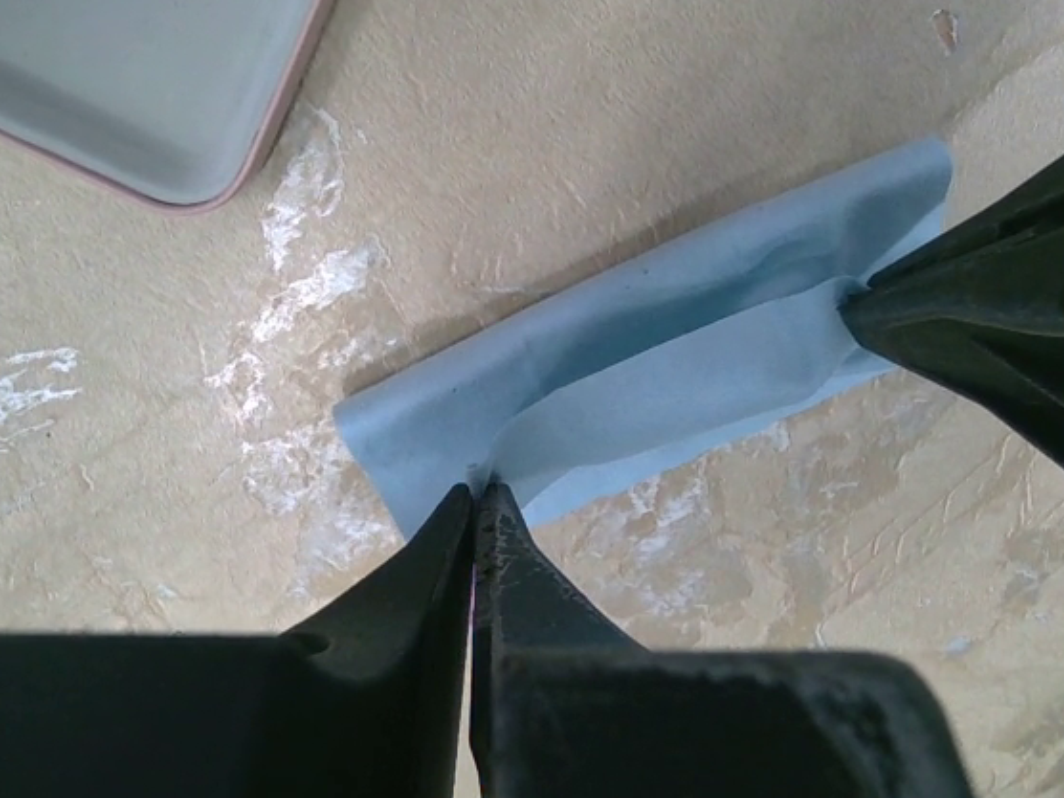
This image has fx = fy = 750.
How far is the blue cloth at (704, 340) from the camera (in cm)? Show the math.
Physical span ≈ 13.5 cm
Edge pixels: (380, 490), (938, 232)
Span in the image = sqrt((938 - 380)^2 + (490 - 232)^2) = 615 px
Distance from the camera = focal length * physical span / span in the image = 750 * 13.5 / 615 = 16.5 cm
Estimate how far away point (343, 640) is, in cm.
7.4
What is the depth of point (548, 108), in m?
0.150
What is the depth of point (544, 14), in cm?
14.3
